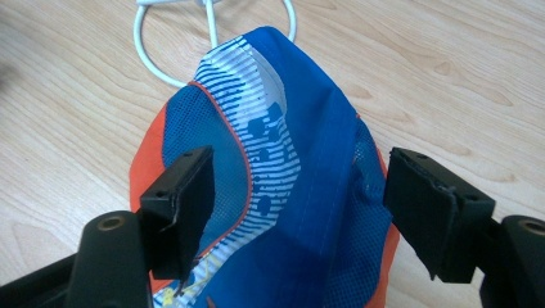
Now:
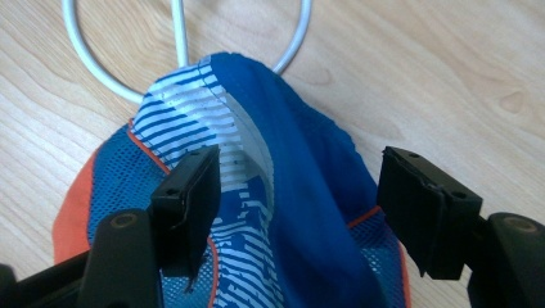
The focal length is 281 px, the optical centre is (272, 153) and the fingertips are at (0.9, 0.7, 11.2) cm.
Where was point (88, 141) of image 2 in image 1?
[149, 117]
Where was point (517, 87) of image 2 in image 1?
[444, 59]
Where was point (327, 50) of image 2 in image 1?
[310, 47]
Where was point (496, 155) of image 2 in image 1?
[440, 102]
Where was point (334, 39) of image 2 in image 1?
[314, 41]
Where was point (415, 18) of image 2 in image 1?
[367, 25]
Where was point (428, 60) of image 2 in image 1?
[380, 48]
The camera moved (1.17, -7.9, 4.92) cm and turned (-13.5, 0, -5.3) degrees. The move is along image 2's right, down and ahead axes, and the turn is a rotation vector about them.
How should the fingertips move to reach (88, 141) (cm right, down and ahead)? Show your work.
In image 1: (149, 117)
Lens distortion: small
With the camera's turn undone = (149, 117) rotated by (13.5, 0, 5.3) degrees = (148, 34)
Disparity in y = 34 - 141 = -107 px
Pixels from centre = 34 - 153 = -119 px
Depth = (focal length * move down - pixels from centre * move ahead) / disparity = (281 * (-7.9) - (-119) * 4.92) / (-107) = (-2219.9 - (-585.48)) / (-107) = -1634.42 / (-107) = 15.3 cm
Right of the camera = (x - centre x) * depth / focal length = (88 - 272) * 15.3 / 281 = -10.0 cm
Down from the camera = (y - centre y) * depth / focal length = (141 - 153) * 15.3 / 281 = -0.7 cm
From the fingertips = (right, down, depth) - fingertips = (-10.0, -0.7, 15.3) - (0.9, 0.7, 11.2) = (-10.9, -1.4, 4.1) cm
Between the fingers? no
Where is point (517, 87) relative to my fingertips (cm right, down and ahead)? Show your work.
In image 1: (444, 59)
Lens distortion: small
With the camera's turn undone = (444, 59) rotated by (13.5, 0, 5.3) degrees = (475, -3)
Disparity in y = -3 - 87 = -90 px
Pixels from centre = -3 - 153 = -156 px
Depth = (focal length * move down - pixels from centre * move ahead) / disparity = (281 * (-7.9) - (-156) * 4.92) / (-90) = (-2219.9 - (-767.52)) / (-90) = -1452.38 / (-90) = 16.1 cm
Right of the camera ~ 14.2 cm
Down from the camera ~ -3.8 cm
From the fingertips = (right, down, depth) - fingertips = (14.2, -3.8, 16.1) - (0.9, 0.7, 11.2) = (13.3, -4.5, 4.9) cm
Between the fingers? no
